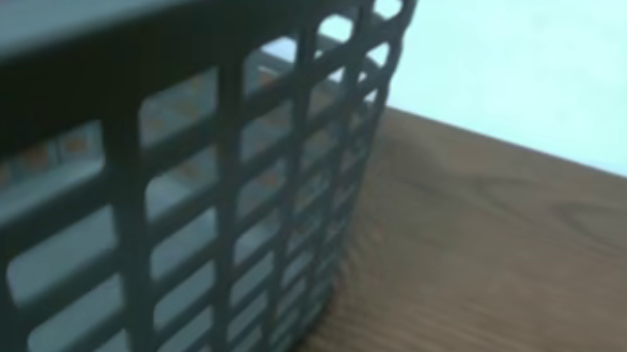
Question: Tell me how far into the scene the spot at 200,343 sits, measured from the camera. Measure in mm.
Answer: 221 millimeters

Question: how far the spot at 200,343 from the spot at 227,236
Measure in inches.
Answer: 2.0 inches

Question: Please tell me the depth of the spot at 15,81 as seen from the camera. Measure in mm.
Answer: 103 millimeters

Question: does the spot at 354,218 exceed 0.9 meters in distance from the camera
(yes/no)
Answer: no

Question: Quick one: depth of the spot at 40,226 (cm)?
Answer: 12.9 centimeters

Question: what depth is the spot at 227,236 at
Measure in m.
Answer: 0.198 meters

